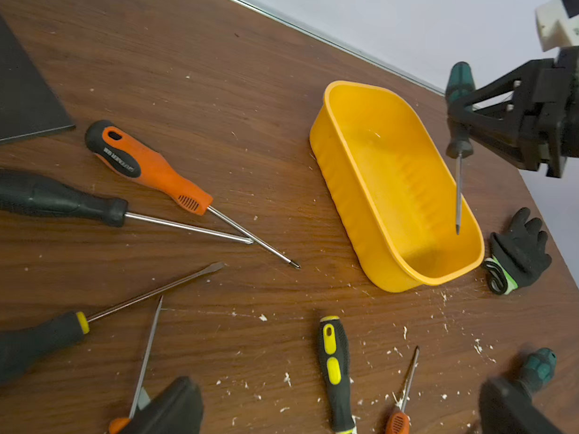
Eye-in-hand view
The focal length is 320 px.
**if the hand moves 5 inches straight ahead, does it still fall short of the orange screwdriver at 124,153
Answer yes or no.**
yes

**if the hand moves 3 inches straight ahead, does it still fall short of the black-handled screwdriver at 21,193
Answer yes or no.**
yes

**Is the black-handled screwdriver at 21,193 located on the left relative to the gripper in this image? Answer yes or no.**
yes

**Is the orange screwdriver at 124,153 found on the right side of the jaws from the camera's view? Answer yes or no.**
no

